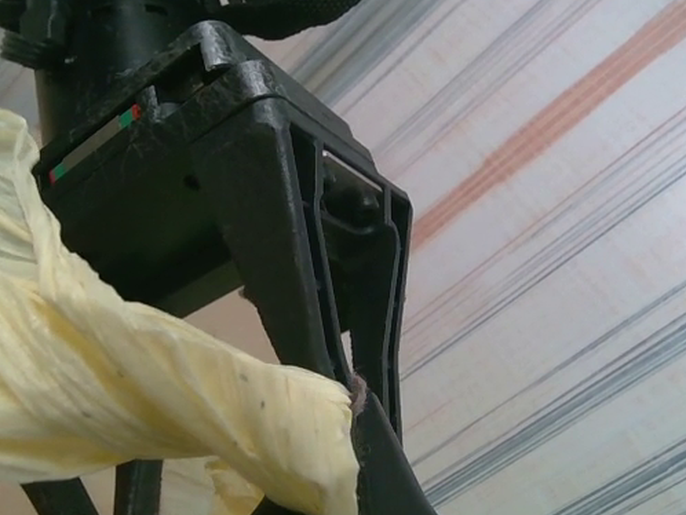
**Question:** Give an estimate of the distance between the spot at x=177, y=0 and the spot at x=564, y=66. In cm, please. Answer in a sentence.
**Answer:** Taking depth into account, the spot at x=177, y=0 and the spot at x=564, y=66 are 60.7cm apart.

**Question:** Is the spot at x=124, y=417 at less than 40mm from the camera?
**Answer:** No

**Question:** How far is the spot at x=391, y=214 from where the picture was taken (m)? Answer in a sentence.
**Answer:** The depth of the spot at x=391, y=214 is 0.155m.

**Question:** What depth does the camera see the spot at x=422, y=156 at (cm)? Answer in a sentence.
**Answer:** Along the camera's viewing axis, the spot at x=422, y=156 is 71.9cm out.

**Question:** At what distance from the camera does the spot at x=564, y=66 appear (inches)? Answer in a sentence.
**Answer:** The range from the camera to the spot at x=564, y=66 is 25.5in.

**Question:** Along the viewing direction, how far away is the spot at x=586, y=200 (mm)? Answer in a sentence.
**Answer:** The depth of the spot at x=586, y=200 is 602mm.

